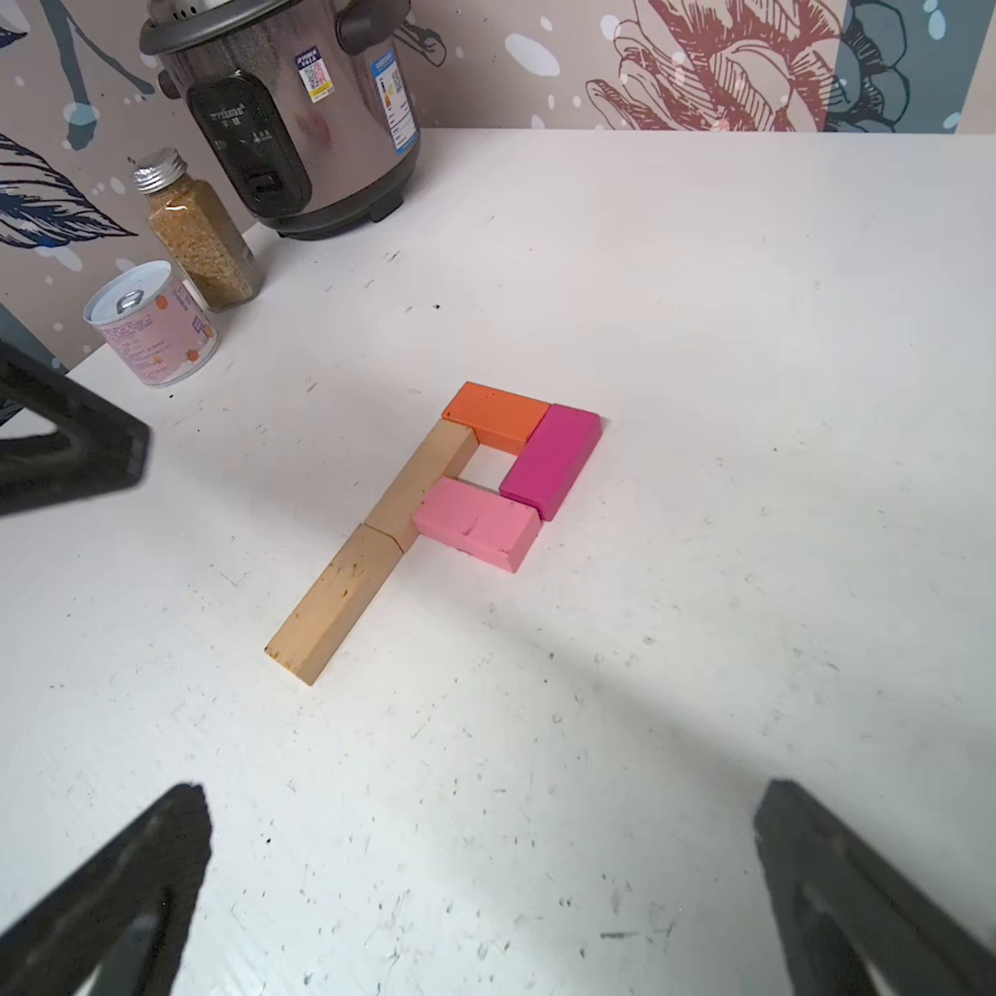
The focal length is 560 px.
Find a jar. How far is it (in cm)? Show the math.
Location: (199, 231)
Endpoints: (165, 246), (225, 208)
Span in pixels = √((225 - 165)² + (246 - 208)²) = 71 px
Actual span ≈ 5.8 cm
Distance from the camera = focal length · actual span / span in pixels = 560 · 5.8 / 71 = 45.7 cm
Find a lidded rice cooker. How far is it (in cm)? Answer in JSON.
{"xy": [295, 103], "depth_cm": 44.2}
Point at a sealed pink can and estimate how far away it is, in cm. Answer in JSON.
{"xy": [153, 323], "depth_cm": 42.9}
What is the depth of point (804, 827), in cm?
8.3
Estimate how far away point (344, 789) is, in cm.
23.2
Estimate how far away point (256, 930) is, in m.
0.210
